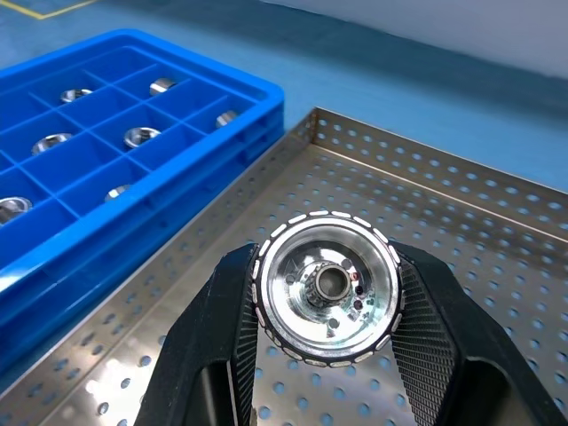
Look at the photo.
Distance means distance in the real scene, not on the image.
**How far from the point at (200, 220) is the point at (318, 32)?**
Close to 460 mm.

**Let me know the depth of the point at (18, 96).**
Around 351 mm.

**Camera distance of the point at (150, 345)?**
I'd say 223 mm.

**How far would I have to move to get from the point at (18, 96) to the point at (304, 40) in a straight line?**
roughly 399 mm

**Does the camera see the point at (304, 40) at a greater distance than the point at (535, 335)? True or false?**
True

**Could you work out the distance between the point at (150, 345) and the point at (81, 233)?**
I'd say 82 mm.

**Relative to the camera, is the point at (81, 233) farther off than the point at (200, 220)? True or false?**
False

